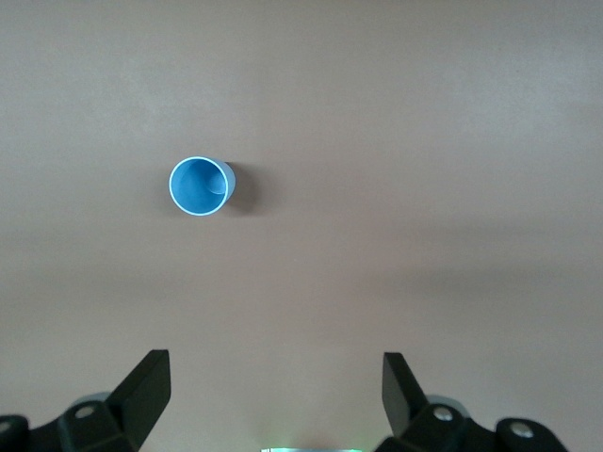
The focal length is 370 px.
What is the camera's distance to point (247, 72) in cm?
54.6

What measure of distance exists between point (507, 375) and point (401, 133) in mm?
464

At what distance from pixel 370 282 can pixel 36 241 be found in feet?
1.868

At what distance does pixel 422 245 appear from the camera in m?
0.593

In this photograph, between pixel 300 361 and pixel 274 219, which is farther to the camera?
pixel 300 361

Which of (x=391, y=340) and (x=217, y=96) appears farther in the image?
(x=391, y=340)

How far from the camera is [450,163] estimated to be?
1.853 ft

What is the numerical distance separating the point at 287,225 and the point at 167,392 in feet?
1.479

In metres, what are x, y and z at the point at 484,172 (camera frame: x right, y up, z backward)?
(0.282, 0.085, -0.566)

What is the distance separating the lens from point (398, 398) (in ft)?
0.407

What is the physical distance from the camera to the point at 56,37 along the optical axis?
543 mm

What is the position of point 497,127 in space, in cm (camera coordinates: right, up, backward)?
(29.4, 15.2, -55.1)

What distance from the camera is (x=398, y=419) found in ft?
0.413

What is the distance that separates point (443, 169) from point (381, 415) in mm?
454

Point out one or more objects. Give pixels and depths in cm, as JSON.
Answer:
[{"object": "cup", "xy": [200, 185], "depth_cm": 56.7}]

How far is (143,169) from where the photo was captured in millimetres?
582

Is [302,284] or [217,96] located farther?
[302,284]

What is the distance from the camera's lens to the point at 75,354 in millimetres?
657
